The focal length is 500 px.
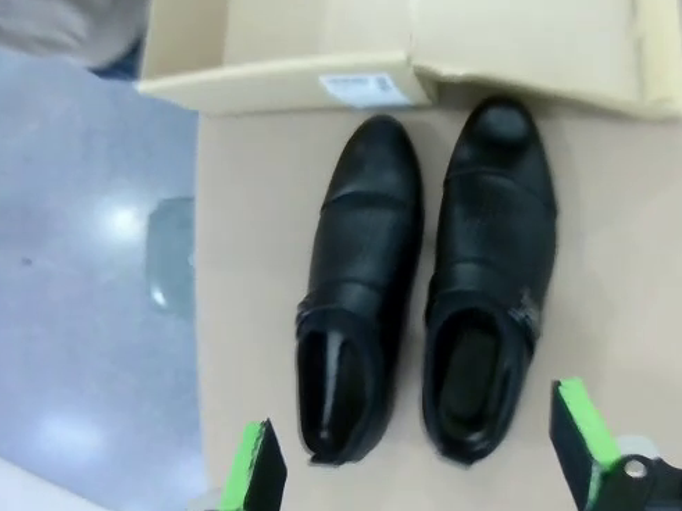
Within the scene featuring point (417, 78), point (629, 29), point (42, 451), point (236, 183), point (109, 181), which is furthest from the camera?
point (42, 451)

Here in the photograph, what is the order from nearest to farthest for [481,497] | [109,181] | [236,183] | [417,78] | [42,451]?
[417,78] → [481,497] → [236,183] → [109,181] → [42,451]

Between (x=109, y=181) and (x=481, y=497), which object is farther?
(x=109, y=181)

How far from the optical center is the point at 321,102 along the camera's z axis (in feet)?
1.292

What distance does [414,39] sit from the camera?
0.947 ft

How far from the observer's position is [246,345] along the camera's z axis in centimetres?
47.1

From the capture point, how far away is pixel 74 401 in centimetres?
179.3

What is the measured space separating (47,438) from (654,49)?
240.2cm

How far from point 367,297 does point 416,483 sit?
20.4cm

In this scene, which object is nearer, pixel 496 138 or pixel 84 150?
pixel 496 138

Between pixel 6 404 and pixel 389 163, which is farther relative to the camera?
pixel 6 404

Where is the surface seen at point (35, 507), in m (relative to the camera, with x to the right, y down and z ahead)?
(-1.499, 1.211, 1.929)

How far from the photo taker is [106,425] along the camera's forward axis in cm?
174.2

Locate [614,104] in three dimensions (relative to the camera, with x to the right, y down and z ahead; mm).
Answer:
(208, -117, 336)

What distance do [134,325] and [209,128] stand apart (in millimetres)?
1364

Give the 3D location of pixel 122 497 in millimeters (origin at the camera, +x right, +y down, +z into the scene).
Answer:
(-887, 973, 1752)

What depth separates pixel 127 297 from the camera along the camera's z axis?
1.651 m

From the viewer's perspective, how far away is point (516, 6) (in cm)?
31.8

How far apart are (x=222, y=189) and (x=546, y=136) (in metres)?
0.294

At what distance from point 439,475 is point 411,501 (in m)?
0.040

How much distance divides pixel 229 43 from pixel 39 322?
6.062ft

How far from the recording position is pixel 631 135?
1.163 ft

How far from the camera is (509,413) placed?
32.0 cm
